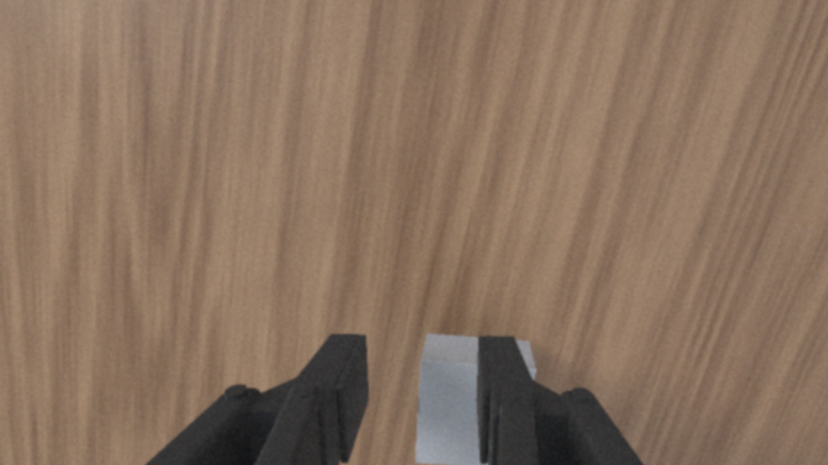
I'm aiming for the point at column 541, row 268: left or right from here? right
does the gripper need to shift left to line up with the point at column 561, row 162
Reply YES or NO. NO
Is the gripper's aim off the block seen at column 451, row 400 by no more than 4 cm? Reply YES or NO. YES
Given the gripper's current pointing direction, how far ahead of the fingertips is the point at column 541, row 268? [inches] ~1.2 in
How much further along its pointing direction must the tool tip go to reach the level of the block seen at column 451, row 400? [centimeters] ~1.0 cm
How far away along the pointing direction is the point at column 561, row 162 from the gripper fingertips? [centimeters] ~3.1 cm
